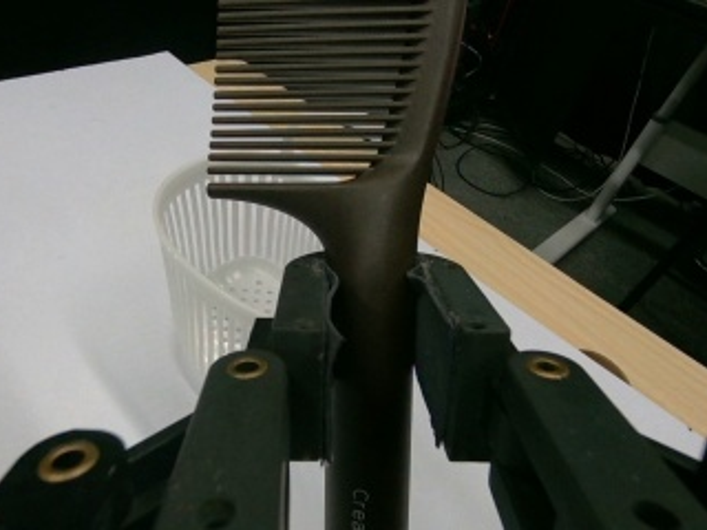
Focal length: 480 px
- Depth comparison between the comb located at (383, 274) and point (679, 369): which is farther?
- Point (679, 369).
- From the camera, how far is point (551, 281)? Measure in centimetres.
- 41.9 centimeters.
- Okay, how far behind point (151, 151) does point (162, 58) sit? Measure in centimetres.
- 12.0 centimeters.
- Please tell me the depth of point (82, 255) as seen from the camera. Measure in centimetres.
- 31.6 centimeters.
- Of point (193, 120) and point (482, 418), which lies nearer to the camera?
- Point (482, 418).
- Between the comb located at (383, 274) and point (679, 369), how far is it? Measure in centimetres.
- 38.8 centimeters.
